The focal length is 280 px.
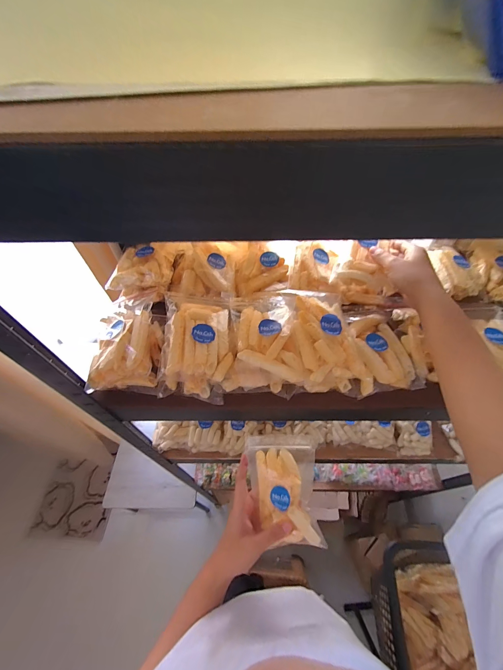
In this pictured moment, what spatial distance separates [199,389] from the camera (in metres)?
0.36

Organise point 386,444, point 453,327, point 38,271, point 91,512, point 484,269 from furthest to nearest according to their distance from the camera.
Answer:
point 91,512 > point 38,271 > point 386,444 > point 484,269 > point 453,327

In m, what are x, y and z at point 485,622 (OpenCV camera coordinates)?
(0.183, 0.225, 0.221)

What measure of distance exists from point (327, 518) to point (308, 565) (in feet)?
0.99

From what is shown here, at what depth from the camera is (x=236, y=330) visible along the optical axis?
38.0cm

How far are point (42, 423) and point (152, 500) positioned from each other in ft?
3.91

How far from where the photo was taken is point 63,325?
3.757 ft

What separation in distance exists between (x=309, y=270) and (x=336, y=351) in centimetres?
14.3

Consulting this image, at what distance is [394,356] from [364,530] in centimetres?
159.8

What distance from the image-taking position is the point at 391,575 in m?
0.74

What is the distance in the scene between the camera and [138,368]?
0.35 m

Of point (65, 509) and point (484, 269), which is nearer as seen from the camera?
point (484, 269)

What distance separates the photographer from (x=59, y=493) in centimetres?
184.2

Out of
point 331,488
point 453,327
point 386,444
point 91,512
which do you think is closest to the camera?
point 453,327

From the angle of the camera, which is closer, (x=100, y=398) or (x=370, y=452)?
(x=100, y=398)

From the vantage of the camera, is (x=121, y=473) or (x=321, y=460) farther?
(x=121, y=473)

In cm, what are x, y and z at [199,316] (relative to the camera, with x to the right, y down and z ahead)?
(-7.1, -2.6, 38.5)

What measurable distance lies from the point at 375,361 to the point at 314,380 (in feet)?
0.33

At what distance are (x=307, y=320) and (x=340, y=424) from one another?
0.35m

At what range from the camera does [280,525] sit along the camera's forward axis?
1.195ft

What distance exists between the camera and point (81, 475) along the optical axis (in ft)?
6.22

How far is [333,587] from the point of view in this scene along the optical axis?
1511 mm

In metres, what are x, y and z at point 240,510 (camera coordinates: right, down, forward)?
(-0.015, 0.239, 0.387)
